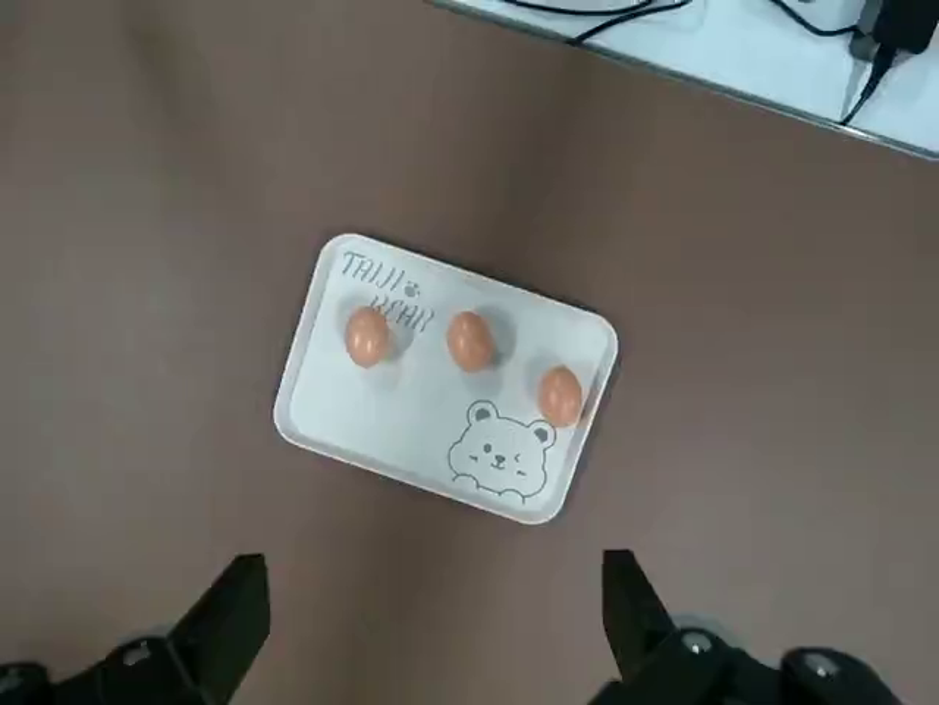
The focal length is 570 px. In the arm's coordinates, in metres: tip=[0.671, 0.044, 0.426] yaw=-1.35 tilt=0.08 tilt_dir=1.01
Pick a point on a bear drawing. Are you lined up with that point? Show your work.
Bear drawing: pixel (501, 451)
Going straight down, the gripper lands at: (487, 383)
Error right in the picture ≈ 0.013 m
Error up in the picture ≈ -0.070 m
Picture right, in the arm's axes = (cos(yaw), sin(yaw)) = (cos(-1.35), sin(-1.35)) = (0.219, -0.976)
Picture up, in the arm's axes = (-sin(yaw), cos(yaw)) = (0.976, 0.219)
Move = error right · picture right + error up · picture up = 0.013 · (0.219, -0.976) + (-0.070) · (0.976, 0.219) = (-0.065, -0.028) m
Target = tip + move = (0.671, 0.044) + (-0.065, -0.028) = (0.606, 0.016) m
Length of the move = √((-0.065)² + (-0.028)²) = 0.071 m
Lined up (within 0.02 m)? 0.071 ≥ 0.02, so no
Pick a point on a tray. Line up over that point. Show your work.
Tray: pixel (405, 419)
Going straight down, the gripper lands at: (487, 383)
Error right in the picture ≈ -0.084 m
Error up in the picture ≈ -0.036 m
Picture right, in the arm's axes = (cos(yaw), sin(yaw)) = (cos(-1.35), sin(-1.35)) = (0.219, -0.976)
Picture up, in the arm's axes = (-sin(yaw), cos(yaw)) = (0.976, 0.219)
Move = error right · picture right + error up · picture up = -0.084 · (0.219, -0.976) + (-0.036) · (0.976, 0.219) = (-0.054, 0.074) m
Target = tip + move = (0.671, 0.044) + (-0.054, 0.074) = (0.617, 0.118) m
Length of the move = √((-0.054)² + 0.074²) = 0.092 m
Lined up before moving (within 0.02 m)? 0.092 ≥ 0.02, so no
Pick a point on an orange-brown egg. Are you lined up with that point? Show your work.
Orange-brown egg: pixel (367, 329)
Going straight down, the gripper lands at: (487, 383)
Error right in the picture ≈ -0.113 m
Error up in the picture ≈ 0.055 m
Picture right, in the arm's axes = (cos(yaw), sin(yaw)) = (cos(-1.35), sin(-1.35)) = (0.219, -0.976)
Picture up, in the arm's axes = (-sin(yaw), cos(yaw)) = (0.976, 0.219)
Move = error right · picture right + error up · picture up = -0.113 · (0.219, -0.976) + 0.055 · (0.976, 0.219) = (0.029, 0.122) m
Target = tip + move = (0.671, 0.044) + (0.029, 0.122) = (0.700, 0.166) m
Length of the move = √(0.029² + 0.122²) = 0.125 m
Lined up (within 0.02 m)? 0.125 ≥ 0.02, so no
